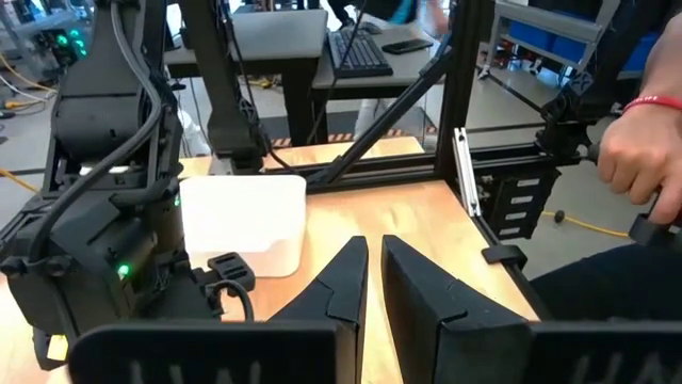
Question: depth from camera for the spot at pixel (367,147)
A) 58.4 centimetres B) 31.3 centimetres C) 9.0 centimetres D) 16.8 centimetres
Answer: A

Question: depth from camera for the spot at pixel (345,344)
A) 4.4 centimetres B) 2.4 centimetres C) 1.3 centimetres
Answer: A

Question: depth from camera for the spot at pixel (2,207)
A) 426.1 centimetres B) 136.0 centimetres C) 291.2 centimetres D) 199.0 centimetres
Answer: D

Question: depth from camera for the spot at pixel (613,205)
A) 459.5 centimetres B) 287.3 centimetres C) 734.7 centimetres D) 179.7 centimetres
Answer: D

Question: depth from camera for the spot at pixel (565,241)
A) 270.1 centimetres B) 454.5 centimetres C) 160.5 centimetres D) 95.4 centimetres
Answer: C

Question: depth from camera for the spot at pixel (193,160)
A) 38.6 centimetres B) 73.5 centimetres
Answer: B

